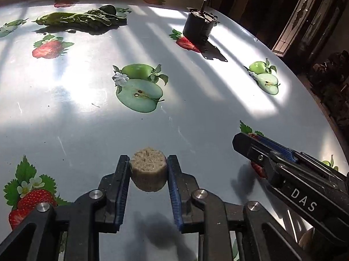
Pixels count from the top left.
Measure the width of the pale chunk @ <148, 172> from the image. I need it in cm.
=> 2.3 cm
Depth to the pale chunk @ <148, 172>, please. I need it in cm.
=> 10.6 cm
